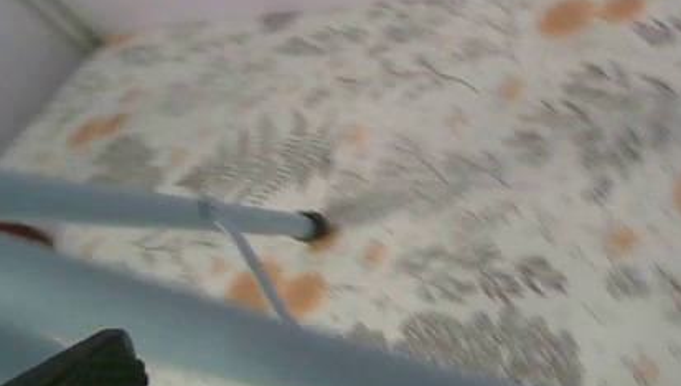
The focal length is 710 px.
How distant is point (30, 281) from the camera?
130mm

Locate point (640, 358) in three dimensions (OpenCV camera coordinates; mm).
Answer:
(126, 70, 287)

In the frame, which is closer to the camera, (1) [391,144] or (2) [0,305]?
(2) [0,305]

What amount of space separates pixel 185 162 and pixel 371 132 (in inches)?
7.20

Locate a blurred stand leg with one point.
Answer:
(272, 352)

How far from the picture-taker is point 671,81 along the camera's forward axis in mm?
360

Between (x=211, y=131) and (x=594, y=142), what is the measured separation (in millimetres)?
339

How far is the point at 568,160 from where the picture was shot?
1.215 feet

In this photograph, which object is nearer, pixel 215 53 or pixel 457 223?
pixel 457 223

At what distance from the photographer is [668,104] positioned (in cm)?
35.2

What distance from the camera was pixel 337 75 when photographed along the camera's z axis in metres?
0.553

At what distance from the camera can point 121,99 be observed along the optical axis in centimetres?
74.7

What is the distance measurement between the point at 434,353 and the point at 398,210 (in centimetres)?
10.1

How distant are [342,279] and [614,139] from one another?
0.172 metres

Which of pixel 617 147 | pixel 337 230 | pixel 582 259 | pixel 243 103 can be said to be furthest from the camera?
pixel 243 103

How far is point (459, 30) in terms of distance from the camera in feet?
1.639

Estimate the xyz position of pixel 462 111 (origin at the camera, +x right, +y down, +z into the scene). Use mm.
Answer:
(78, -52, 445)

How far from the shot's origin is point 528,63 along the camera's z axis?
1.431 ft
